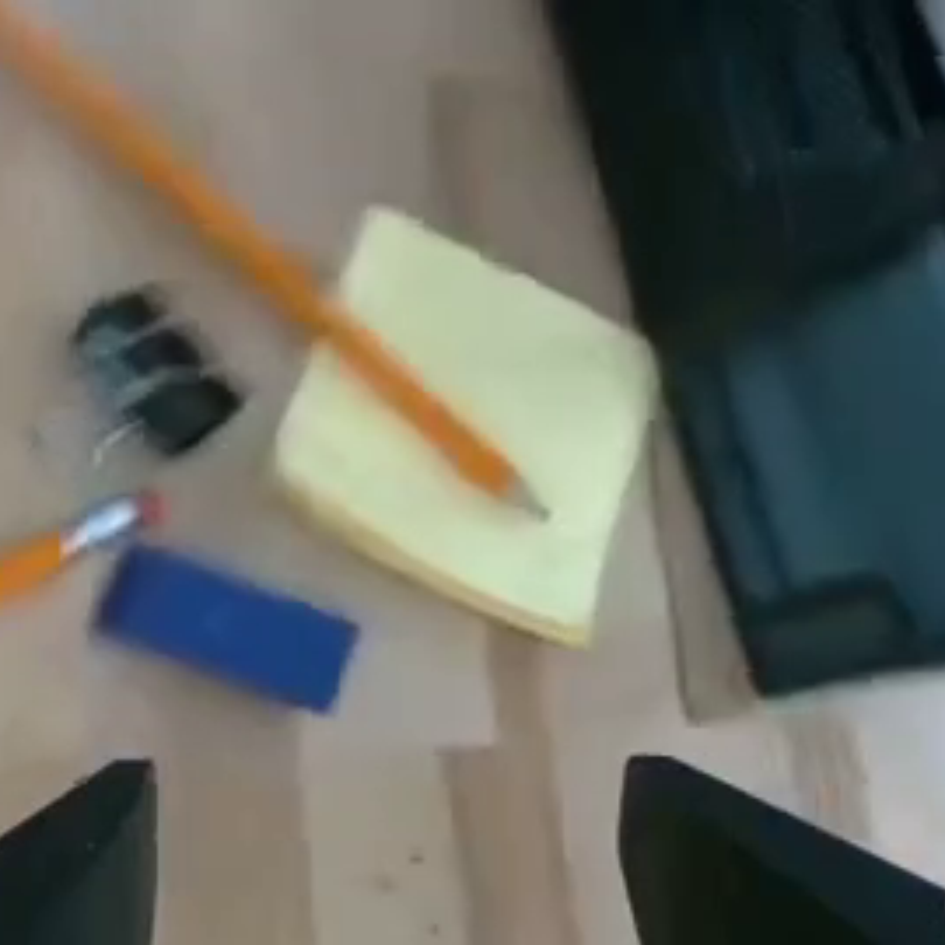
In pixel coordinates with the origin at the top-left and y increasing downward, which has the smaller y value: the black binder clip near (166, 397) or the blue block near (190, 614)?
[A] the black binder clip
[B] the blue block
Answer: A
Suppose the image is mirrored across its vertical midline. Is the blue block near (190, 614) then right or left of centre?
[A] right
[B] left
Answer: A
